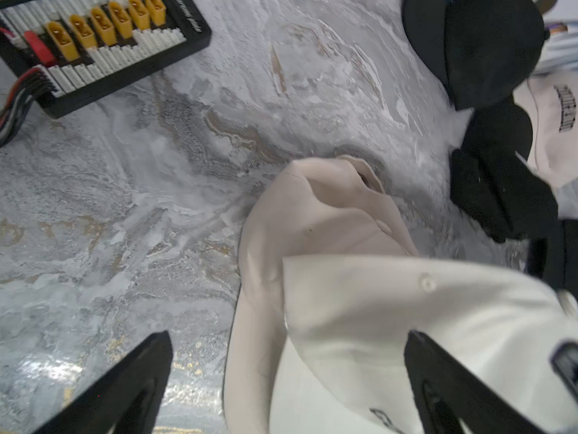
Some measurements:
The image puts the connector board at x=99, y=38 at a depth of 18.3 centimeters.
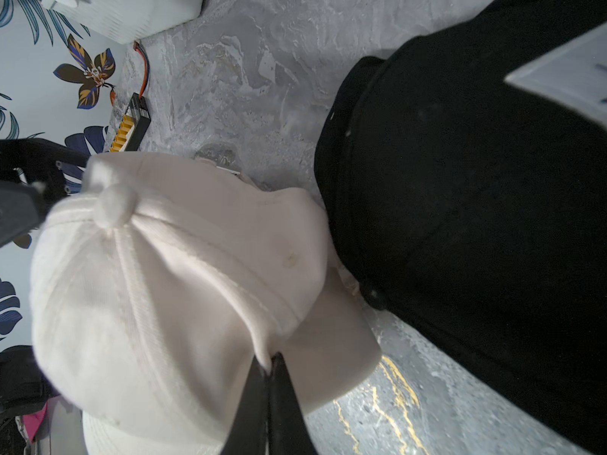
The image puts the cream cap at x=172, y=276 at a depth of 8.3 centimeters.
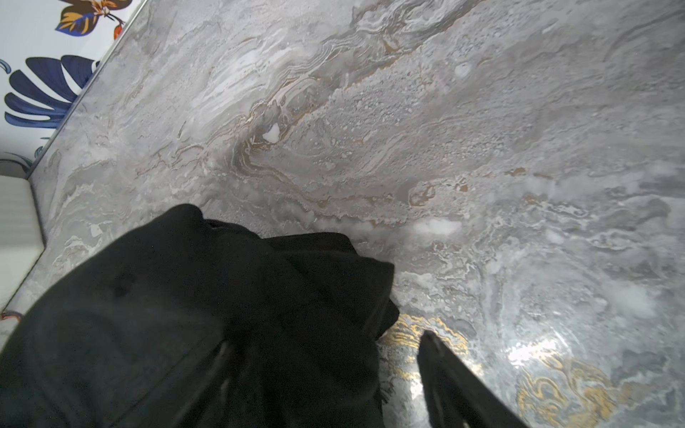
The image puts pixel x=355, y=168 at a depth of 21.5 centimeters.
